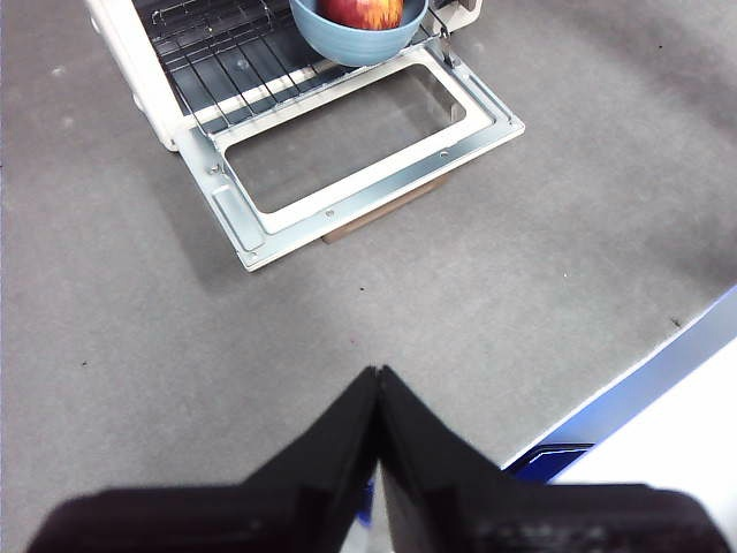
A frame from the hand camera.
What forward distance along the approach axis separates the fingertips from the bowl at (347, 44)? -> About 38.3cm.
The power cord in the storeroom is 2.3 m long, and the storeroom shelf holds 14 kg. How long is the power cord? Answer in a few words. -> 2.3 m long
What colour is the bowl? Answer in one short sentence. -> The bowl is light blue.
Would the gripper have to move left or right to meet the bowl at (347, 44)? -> Left.
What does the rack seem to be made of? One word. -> Metal
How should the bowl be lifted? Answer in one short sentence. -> Keep it level so the fruit inside doesn't roll out.
